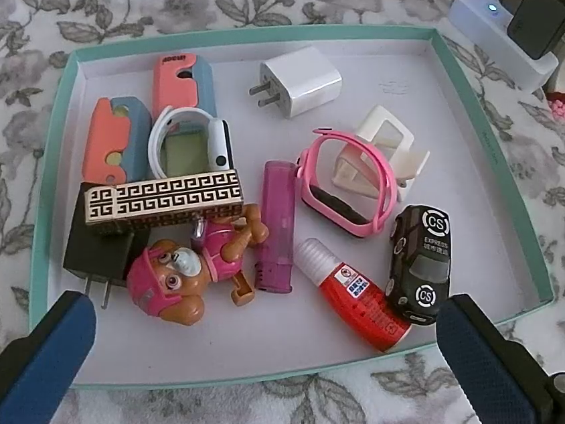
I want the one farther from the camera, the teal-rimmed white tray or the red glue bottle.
teal-rimmed white tray
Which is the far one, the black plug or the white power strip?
white power strip
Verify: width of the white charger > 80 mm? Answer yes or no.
No.
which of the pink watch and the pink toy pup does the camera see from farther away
pink watch
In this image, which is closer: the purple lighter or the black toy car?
black toy car
